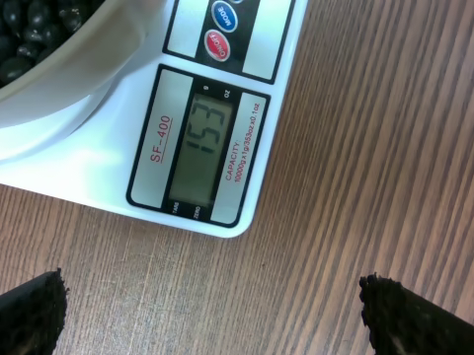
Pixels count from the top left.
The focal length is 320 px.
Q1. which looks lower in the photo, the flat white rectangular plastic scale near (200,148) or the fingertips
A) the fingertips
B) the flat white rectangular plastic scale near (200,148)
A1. A)

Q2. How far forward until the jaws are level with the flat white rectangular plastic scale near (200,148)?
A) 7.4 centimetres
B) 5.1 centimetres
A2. A)

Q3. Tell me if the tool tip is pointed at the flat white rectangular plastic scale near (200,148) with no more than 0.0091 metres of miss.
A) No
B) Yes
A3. A)

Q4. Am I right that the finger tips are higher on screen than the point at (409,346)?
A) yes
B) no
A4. A)

